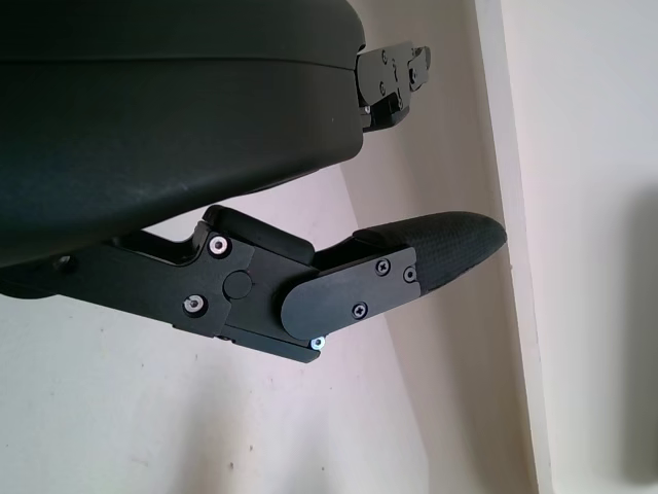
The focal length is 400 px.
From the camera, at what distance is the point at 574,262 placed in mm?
465

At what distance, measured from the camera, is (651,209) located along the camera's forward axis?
0.44 m

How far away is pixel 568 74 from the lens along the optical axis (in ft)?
1.30

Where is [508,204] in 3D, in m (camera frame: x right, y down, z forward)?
(0.197, -0.043, 0.440)

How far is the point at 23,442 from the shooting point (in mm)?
143

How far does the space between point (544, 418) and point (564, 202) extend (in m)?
0.29

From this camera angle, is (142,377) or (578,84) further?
(578,84)

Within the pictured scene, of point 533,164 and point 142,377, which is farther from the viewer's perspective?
point 533,164

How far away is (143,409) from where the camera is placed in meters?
0.20

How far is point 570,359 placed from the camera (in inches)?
20.19

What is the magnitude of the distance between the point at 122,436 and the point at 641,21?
20.57 inches

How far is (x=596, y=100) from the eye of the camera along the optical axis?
15.85 inches

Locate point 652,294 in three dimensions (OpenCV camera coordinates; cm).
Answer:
(38.2, 6.0, 47.1)

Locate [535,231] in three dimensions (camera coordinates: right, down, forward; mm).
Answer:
(234, -14, 455)

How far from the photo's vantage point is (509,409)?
58.4 cm

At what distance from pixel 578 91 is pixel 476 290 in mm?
250

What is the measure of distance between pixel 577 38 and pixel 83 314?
465 millimetres

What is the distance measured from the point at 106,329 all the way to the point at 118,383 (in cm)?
2.6

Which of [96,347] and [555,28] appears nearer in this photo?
[96,347]

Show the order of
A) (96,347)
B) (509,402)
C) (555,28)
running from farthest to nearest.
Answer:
(509,402), (555,28), (96,347)

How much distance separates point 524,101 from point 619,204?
0.16 meters

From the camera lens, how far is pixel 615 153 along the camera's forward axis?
0.42 metres

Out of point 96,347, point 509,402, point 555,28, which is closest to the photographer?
point 96,347
